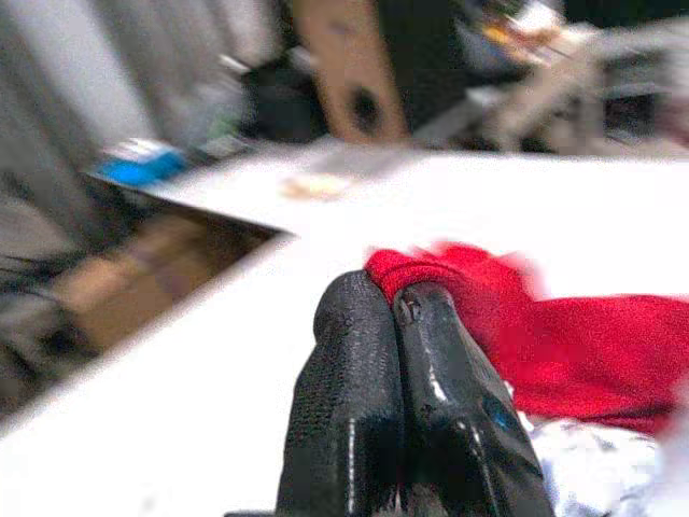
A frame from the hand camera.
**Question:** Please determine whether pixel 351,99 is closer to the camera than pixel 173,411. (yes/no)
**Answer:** no

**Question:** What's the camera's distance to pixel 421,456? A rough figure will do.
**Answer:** 59 millimeters

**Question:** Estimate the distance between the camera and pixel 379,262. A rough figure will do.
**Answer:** 92 millimeters

